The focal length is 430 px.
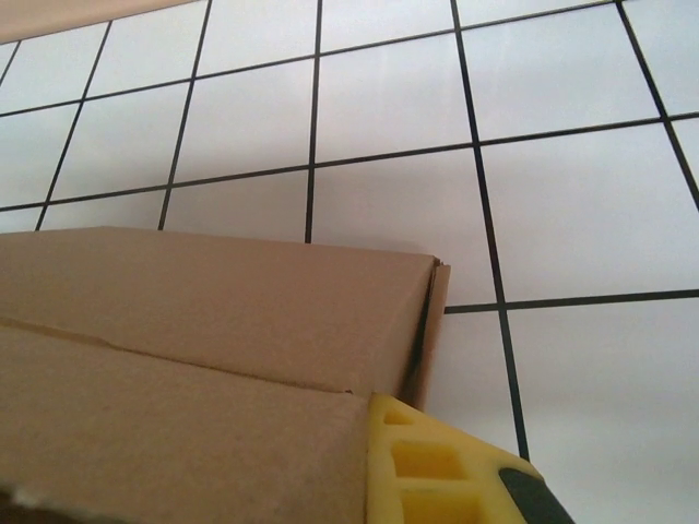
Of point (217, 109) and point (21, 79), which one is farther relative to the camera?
point (21, 79)

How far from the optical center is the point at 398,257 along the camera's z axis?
0.22 m

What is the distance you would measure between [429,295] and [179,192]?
0.18 metres

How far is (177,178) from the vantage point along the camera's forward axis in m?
0.29

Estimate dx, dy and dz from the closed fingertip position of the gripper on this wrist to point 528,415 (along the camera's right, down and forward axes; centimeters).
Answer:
(7.6, 3.0, 9.4)

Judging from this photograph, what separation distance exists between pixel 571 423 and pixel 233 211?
0.21m

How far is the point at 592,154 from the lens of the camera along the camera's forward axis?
233mm

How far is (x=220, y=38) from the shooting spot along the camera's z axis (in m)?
0.35

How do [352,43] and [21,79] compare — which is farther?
[21,79]

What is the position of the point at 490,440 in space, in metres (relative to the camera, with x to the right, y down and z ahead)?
(0.061, 0.075, 0.186)

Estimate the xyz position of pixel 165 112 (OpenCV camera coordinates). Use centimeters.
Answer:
(-13.8, -11.5, 32.2)

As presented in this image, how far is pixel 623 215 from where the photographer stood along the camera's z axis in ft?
0.70

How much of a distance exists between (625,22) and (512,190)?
142 mm

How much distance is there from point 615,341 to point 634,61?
0.17 metres

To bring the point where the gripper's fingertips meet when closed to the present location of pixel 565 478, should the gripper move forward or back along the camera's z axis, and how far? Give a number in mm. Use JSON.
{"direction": "forward", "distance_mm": 81}

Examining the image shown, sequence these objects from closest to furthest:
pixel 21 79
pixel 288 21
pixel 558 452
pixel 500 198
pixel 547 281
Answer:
pixel 558 452 → pixel 547 281 → pixel 500 198 → pixel 288 21 → pixel 21 79

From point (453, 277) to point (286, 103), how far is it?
6.78 inches

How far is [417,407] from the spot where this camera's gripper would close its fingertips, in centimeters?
10.8

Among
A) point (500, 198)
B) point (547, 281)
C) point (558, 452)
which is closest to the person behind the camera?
point (558, 452)

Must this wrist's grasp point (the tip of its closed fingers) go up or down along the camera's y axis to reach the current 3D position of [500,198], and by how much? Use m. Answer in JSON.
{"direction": "up", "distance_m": 0.072}

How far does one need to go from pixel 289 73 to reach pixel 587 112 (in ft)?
0.65

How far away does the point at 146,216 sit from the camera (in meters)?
0.28

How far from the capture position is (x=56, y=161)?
326 millimetres

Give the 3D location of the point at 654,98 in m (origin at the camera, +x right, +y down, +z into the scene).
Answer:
(0.171, -0.094, 0.239)

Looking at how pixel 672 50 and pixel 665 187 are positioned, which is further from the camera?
pixel 672 50

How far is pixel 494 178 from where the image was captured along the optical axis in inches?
9.42

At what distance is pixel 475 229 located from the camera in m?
0.23
